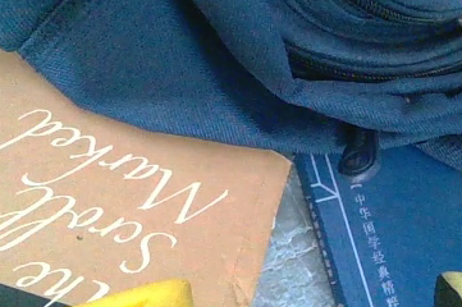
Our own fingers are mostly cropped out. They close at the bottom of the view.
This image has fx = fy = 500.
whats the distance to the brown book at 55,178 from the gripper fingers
around 8.1 cm
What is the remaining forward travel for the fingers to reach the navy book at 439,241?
around 8.2 cm
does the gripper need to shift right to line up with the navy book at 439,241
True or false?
true
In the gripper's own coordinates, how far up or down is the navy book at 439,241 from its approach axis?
5.4 cm down
